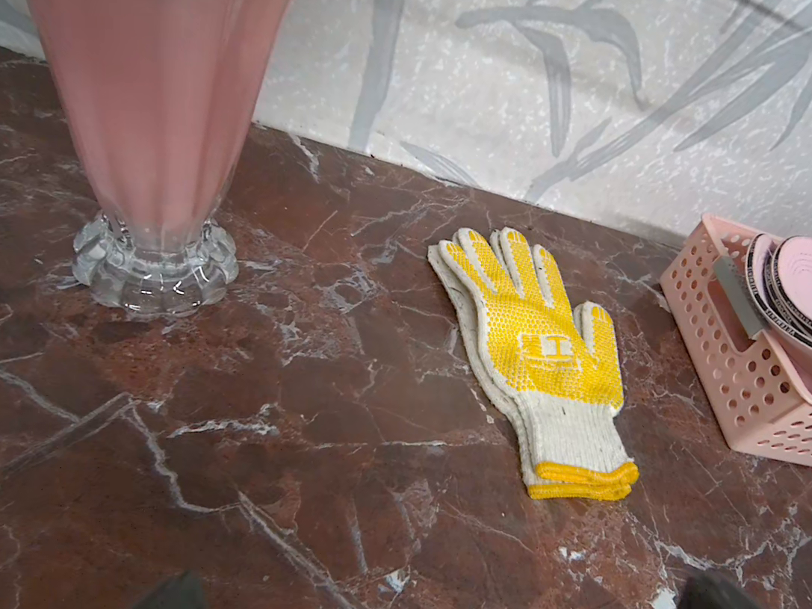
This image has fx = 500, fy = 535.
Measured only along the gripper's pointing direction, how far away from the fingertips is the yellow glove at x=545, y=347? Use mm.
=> The yellow glove at x=545, y=347: 280mm.
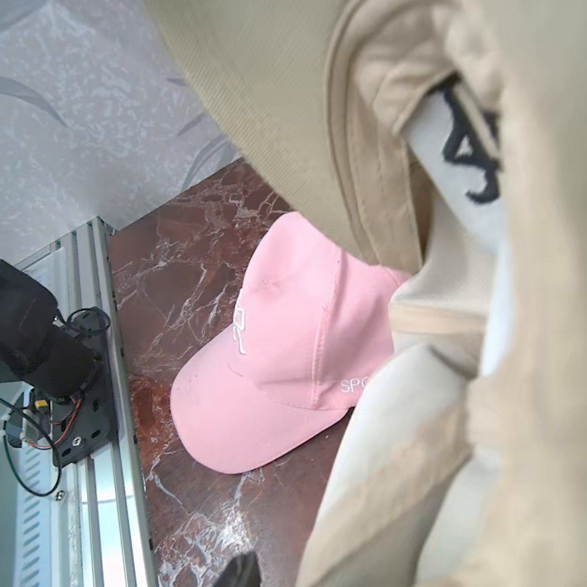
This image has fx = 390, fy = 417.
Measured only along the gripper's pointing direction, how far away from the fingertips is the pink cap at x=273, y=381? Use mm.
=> The pink cap at x=273, y=381: 220mm.
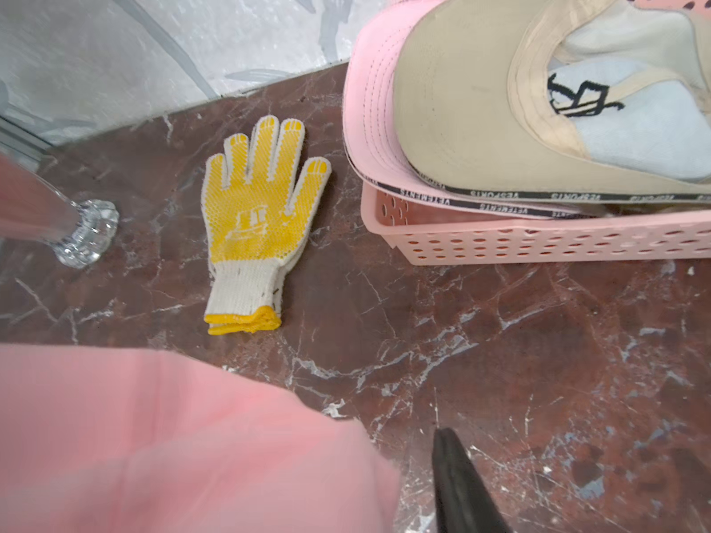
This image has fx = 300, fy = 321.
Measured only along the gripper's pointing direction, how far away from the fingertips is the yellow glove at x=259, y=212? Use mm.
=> The yellow glove at x=259, y=212: 239mm.
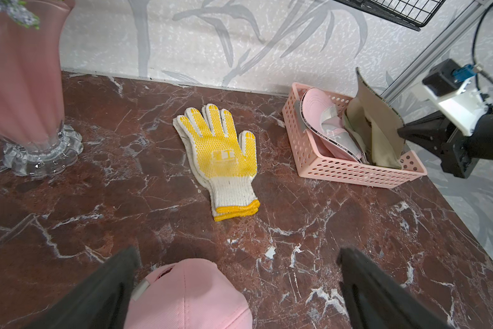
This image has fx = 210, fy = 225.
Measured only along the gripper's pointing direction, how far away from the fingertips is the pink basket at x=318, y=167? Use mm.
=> The pink basket at x=318, y=167: 289mm.
